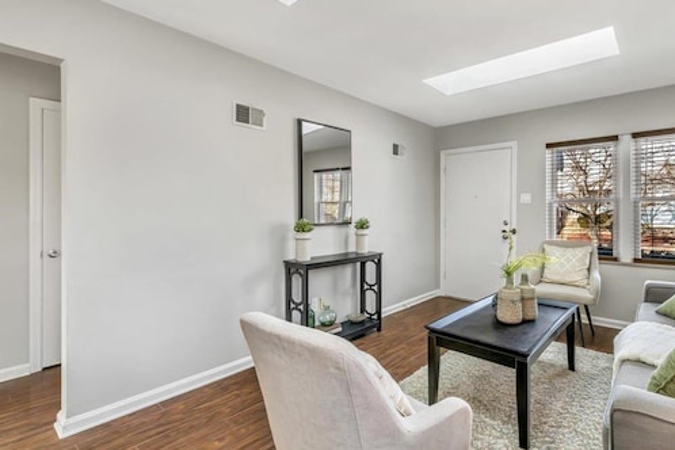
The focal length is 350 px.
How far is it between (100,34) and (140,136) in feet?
2.00

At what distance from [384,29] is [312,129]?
1.21m

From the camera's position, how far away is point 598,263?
11.2ft

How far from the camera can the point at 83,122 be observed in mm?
2130

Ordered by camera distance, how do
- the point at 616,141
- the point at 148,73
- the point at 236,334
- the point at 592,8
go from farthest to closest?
the point at 616,141
the point at 236,334
the point at 148,73
the point at 592,8

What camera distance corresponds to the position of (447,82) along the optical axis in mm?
3464

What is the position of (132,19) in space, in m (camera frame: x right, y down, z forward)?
(-1.28, -1.30, 2.28)

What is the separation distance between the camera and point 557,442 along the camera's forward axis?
1753mm

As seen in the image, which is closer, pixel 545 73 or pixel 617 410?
pixel 617 410

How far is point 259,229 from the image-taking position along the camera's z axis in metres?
2.96

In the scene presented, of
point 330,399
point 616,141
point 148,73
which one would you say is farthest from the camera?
point 616,141

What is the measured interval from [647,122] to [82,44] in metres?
4.69

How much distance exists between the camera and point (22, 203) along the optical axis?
2847mm

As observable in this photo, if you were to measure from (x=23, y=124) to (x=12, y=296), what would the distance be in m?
1.29

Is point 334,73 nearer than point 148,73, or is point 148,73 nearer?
point 148,73

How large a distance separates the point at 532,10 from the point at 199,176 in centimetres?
247

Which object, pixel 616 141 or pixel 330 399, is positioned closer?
pixel 330 399

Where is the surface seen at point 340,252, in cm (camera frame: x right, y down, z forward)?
(6, 29, 365)

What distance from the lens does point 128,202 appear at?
7.54ft

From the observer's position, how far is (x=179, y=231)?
2524 millimetres

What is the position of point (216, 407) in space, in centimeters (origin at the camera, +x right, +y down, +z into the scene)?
(-76, 116, 235)

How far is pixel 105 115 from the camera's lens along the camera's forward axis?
2197 mm

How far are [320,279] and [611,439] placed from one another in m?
2.64
